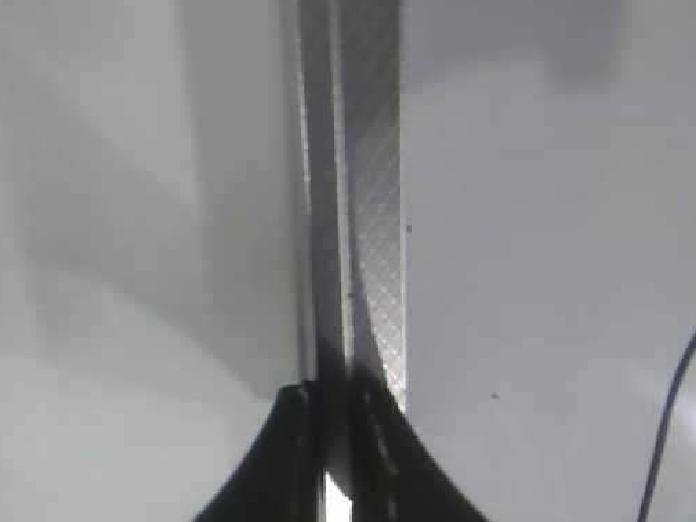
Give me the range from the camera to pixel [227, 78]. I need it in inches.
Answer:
5.1
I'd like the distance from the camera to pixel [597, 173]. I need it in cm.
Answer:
16.1
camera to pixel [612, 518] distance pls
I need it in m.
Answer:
0.191
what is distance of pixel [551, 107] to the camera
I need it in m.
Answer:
0.155
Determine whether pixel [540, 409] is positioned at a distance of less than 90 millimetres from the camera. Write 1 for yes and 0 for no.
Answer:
0
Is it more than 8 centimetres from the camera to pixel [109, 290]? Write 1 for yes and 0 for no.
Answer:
1
